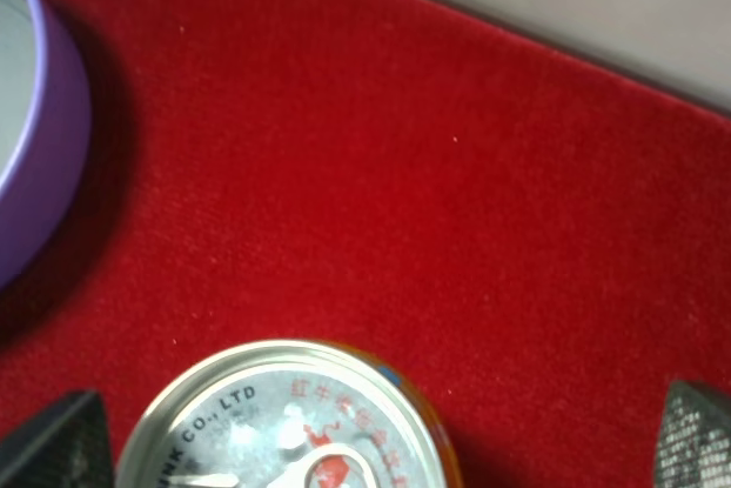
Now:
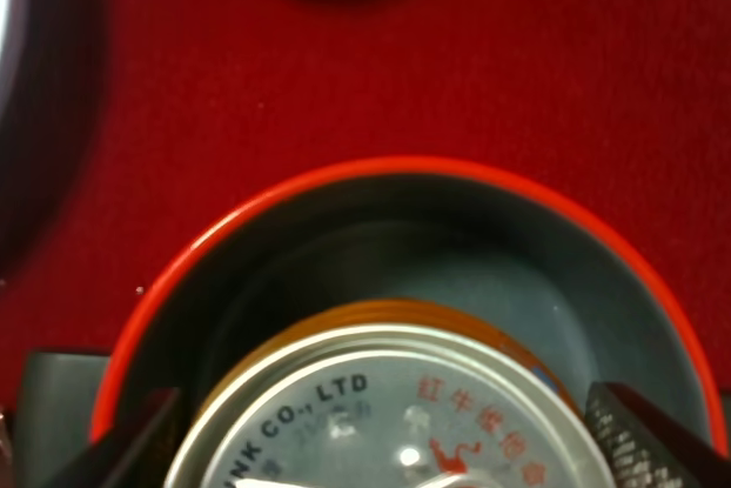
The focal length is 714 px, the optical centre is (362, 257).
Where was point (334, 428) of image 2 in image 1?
moved
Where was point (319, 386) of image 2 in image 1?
moved
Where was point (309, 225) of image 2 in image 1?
out of view
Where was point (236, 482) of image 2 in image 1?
moved
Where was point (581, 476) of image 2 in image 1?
moved
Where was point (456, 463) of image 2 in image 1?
moved
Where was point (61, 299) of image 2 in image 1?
out of view
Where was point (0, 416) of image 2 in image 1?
out of view
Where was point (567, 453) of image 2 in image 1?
moved
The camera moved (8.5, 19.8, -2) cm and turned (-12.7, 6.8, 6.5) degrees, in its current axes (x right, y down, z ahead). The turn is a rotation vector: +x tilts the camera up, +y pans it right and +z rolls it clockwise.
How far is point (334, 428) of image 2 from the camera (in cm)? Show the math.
In image 1: it moved, so can't triangulate
Depth ≈ 10.0 cm
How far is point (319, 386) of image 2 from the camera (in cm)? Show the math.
In image 1: it moved, so can't triangulate
Depth ≈ 10.0 cm
